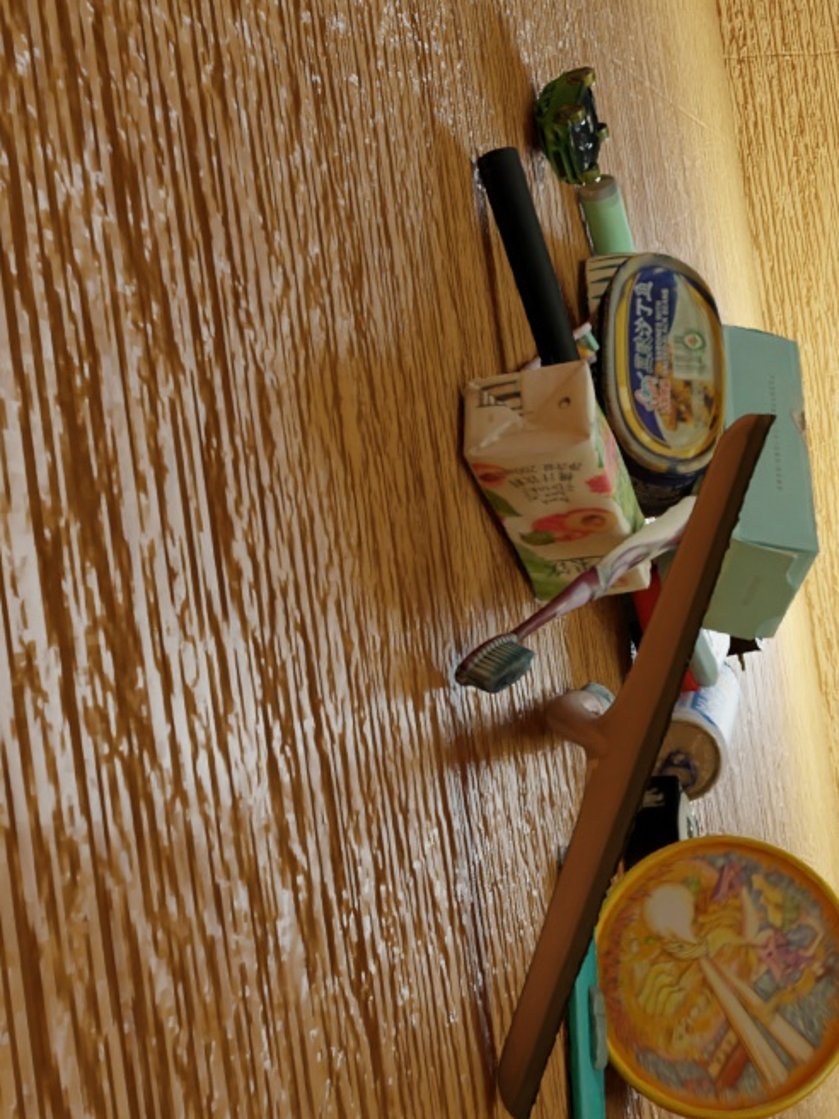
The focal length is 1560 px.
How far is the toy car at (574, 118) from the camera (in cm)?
87.0
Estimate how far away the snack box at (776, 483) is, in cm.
86.7
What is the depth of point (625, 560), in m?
0.610
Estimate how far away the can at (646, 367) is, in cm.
85.0
